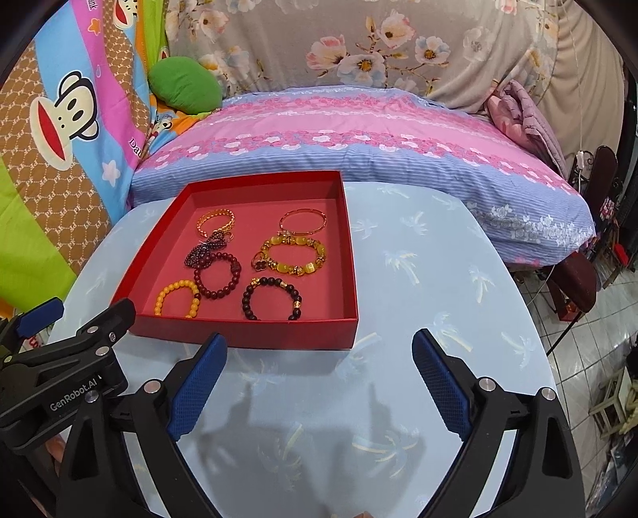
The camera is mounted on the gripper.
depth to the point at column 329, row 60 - 799 mm
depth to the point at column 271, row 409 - 171 mm
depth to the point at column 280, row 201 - 361 mm
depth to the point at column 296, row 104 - 733 mm
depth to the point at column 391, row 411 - 166 mm
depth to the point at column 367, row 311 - 230 mm
